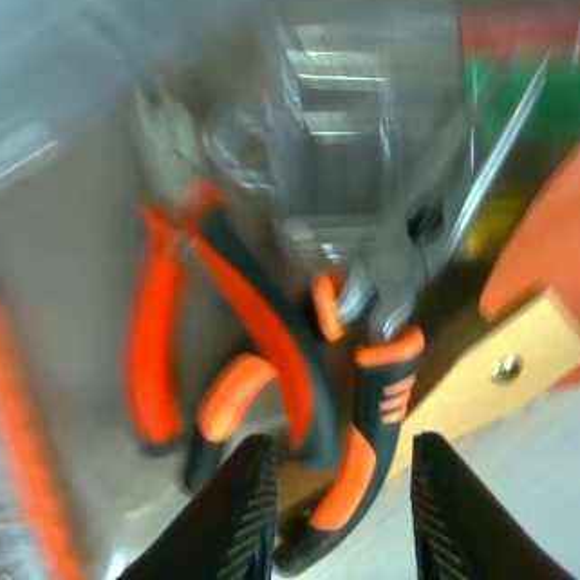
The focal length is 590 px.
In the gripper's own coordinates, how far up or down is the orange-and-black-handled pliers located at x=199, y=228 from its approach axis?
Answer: up by 0.7 cm
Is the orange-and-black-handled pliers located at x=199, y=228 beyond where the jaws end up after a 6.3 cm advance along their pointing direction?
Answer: yes
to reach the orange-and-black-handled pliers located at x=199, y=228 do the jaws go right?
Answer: no
